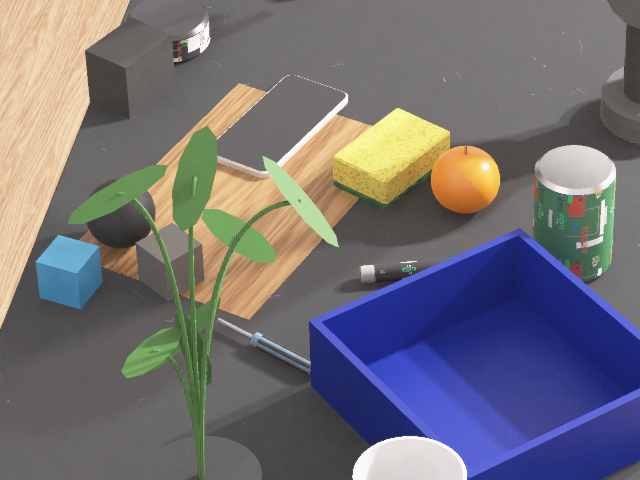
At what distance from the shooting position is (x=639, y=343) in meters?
2.332

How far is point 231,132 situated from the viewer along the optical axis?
106.01 inches

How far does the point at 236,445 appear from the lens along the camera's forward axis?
2222 mm

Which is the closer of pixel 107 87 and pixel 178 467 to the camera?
pixel 178 467

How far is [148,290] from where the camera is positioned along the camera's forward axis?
2517mm

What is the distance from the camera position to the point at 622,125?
2.667 meters

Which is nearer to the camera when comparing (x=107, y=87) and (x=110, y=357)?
(x=110, y=357)

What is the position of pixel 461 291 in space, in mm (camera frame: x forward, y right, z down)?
(2443, 127, 46)

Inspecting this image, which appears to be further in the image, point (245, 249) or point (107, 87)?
point (107, 87)

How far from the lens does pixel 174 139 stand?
270.1 cm

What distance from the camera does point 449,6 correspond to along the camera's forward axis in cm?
287.4

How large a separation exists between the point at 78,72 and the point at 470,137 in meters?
1.278

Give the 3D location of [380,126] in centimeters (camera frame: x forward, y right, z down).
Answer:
(264.7, 5.9, -11.1)

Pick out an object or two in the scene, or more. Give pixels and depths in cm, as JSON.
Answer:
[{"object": "screwdriver", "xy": [273, 349], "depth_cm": 243.0}, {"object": "block", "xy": [178, 258], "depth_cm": 248.5}]

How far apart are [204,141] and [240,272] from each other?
0.481 meters

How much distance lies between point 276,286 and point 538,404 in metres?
0.289

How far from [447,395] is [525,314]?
13.2 cm

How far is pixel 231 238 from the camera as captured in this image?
218.0 centimetres
